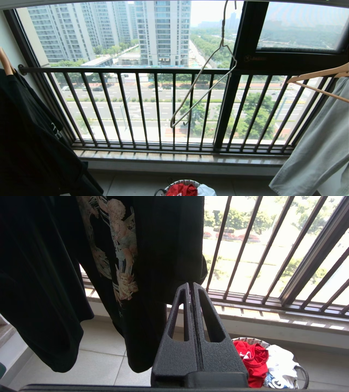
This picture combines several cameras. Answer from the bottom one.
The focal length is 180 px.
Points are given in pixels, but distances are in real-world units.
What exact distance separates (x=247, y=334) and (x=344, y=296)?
629 millimetres

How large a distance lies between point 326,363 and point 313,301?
46.3cm

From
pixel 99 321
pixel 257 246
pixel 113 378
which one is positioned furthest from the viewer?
pixel 99 321

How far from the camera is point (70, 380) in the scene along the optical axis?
1054 millimetres

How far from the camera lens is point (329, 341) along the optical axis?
1178 mm

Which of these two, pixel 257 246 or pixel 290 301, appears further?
pixel 290 301

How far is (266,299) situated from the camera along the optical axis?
3.608 ft

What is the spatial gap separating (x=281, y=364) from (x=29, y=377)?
1396 mm

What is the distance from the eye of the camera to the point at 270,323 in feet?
3.66

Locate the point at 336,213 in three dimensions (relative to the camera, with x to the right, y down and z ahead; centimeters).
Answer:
(72.7, -37.0, 77.3)

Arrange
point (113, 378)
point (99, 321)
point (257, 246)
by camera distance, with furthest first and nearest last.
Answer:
point (99, 321) → point (113, 378) → point (257, 246)

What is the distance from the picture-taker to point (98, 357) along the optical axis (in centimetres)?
115.7

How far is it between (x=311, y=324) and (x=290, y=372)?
506mm

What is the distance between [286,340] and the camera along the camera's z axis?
123.7cm

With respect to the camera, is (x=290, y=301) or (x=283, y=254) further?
(x=290, y=301)

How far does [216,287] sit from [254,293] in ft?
0.84

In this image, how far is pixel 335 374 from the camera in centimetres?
114.9

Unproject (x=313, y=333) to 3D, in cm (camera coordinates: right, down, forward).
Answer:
(92.7, 24.9, 114.3)

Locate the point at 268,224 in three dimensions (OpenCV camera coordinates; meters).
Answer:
(0.450, -0.337, 0.822)

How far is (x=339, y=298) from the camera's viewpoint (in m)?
1.09

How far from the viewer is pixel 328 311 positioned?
3.643 ft

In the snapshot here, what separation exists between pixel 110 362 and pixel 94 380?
0.13 m
